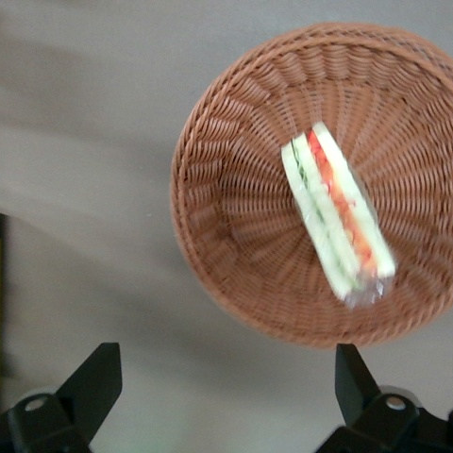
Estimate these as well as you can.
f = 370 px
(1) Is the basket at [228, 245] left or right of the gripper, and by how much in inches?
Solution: Left 0.7 inches
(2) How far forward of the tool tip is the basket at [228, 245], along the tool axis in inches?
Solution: About 9.1 inches
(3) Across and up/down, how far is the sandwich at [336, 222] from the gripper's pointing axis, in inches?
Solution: Right 2.8 inches / up 1.6 inches
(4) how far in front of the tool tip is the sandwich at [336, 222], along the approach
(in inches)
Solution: About 4.8 inches
